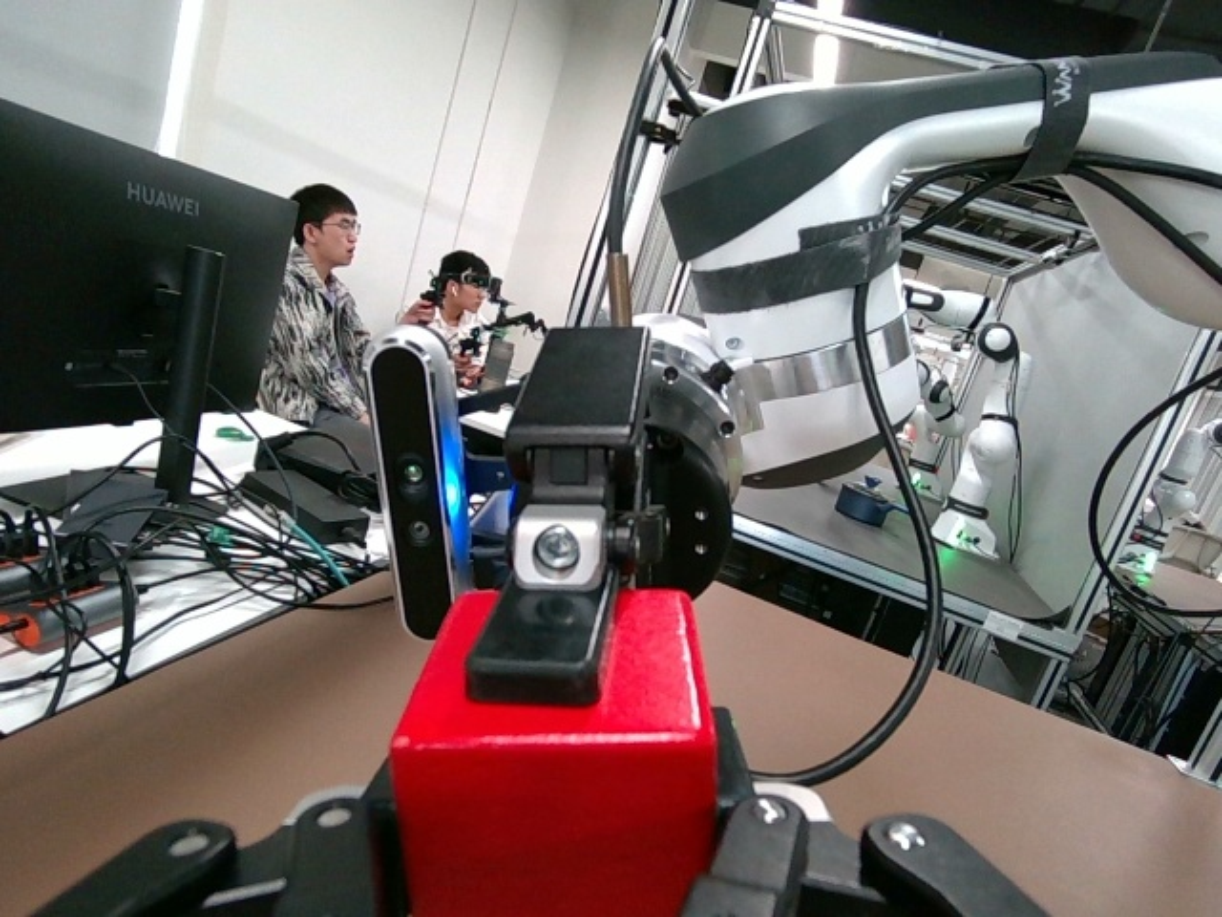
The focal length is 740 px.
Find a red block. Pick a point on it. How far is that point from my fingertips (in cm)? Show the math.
Where the fingertips would meet: pixel (570, 746), depth ≈ 16.4 cm
Red block: pixel (537, 810), depth ≈ 10.7 cm
Forward = object depth - fingertip depth = 10.7 - 16.4 = -5.7 cm
Right of the fingertips ≈ -0.1 cm
Down from the fingertips ≈ -1.2 cm
Total distance = sqrt(forward^2 + right^2 + down^2) = sqrt((-5.7)^2 + (-0.1)^2 + (-1.2)^2) = 5.8 cm
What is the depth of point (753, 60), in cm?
187.3
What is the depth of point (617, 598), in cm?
14.4
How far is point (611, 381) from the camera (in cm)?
15.7
